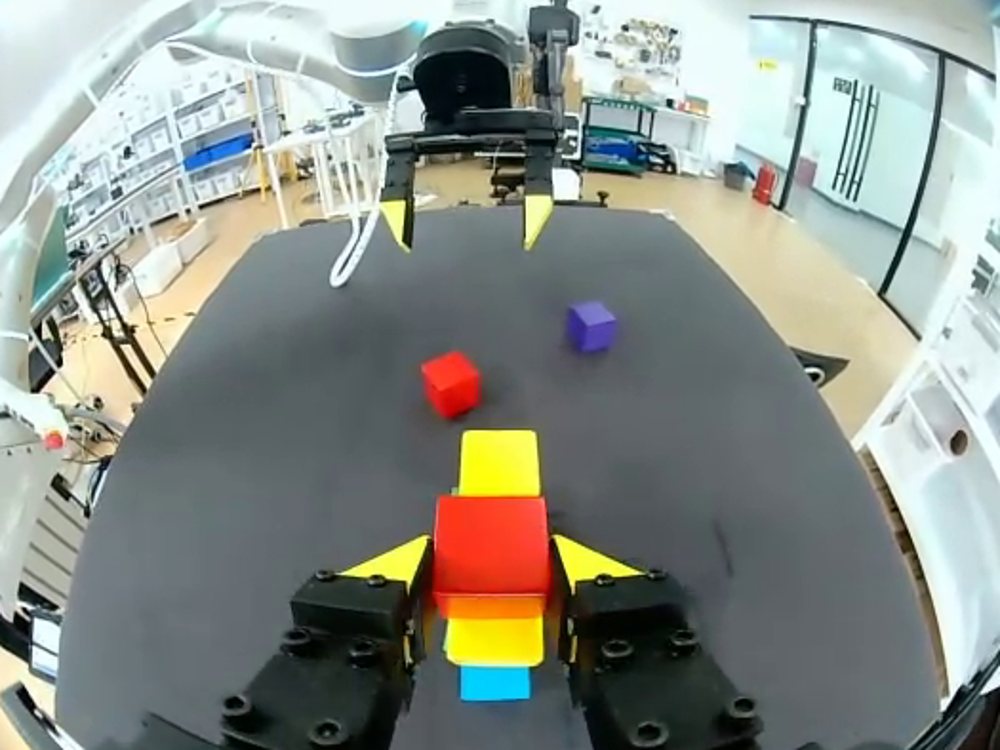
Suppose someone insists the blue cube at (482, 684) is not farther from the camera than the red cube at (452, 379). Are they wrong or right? right
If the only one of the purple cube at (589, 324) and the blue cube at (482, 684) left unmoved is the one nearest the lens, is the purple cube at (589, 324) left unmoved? no
